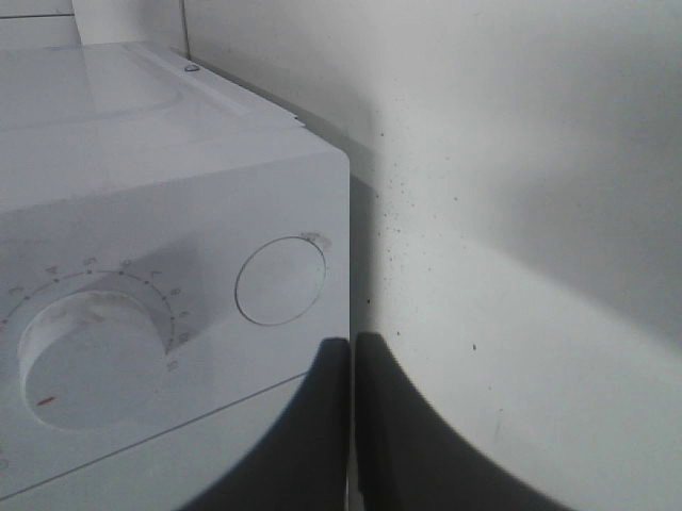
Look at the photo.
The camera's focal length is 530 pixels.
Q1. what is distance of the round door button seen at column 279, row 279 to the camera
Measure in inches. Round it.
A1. Approximately 7 inches.

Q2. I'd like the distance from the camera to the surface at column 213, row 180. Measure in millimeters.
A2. 158 millimeters or so.

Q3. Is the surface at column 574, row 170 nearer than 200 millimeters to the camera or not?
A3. yes

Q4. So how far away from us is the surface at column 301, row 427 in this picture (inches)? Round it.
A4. I'd estimate 3 inches.

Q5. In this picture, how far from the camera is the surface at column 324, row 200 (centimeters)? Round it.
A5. It's 18 centimeters away.

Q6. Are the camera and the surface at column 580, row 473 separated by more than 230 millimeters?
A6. no

